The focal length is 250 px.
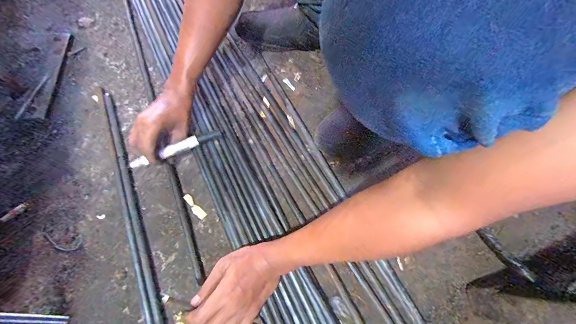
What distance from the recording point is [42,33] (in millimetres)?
559

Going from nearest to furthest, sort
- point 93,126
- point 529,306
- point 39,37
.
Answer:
point 529,306, point 93,126, point 39,37

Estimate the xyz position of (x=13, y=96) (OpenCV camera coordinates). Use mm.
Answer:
(-524, -124, 481)

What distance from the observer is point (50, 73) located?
0.513 m

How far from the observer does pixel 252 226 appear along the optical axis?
429 mm

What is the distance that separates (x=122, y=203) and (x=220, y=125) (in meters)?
0.220

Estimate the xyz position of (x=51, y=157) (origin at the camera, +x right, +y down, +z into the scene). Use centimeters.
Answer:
(-43.2, -0.8, 46.2)

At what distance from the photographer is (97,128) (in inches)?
19.63

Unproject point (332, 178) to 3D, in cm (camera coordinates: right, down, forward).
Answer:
(8.3, 3.1, 47.1)

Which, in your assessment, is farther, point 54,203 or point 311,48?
point 311,48

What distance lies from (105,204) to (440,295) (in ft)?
1.922

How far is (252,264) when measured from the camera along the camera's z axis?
351mm

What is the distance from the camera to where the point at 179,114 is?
0.426 metres

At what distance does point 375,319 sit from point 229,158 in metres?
0.359

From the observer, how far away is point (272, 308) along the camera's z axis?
0.381 m

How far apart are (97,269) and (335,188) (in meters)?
0.420

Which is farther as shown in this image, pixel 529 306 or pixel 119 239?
pixel 119 239

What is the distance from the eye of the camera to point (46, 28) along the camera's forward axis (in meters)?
0.568

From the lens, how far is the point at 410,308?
14.97 inches

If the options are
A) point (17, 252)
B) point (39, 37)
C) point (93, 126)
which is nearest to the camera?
point (17, 252)

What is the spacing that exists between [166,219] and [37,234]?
0.208m

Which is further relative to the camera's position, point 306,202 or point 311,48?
point 311,48

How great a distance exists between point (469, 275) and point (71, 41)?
90.3 cm
